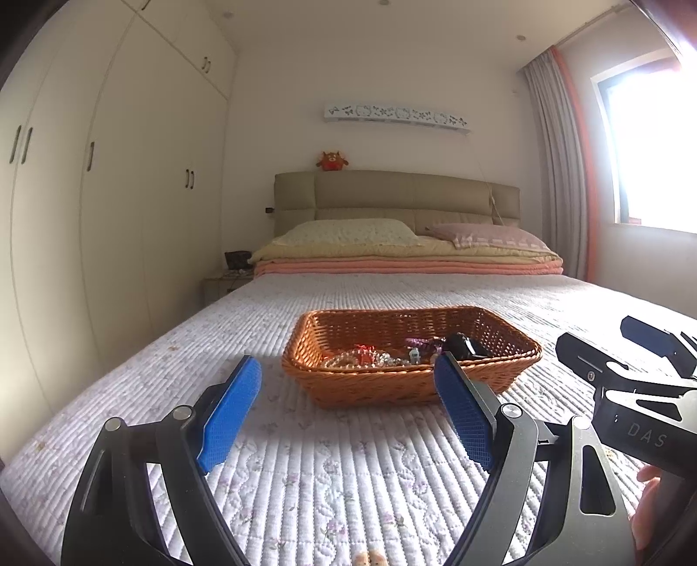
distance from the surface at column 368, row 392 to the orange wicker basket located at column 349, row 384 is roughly 0.03 m
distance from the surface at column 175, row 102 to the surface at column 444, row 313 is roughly 1.78 m
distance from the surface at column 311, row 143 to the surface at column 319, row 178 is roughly 0.36 m
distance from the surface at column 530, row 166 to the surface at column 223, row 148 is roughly 2.65 m
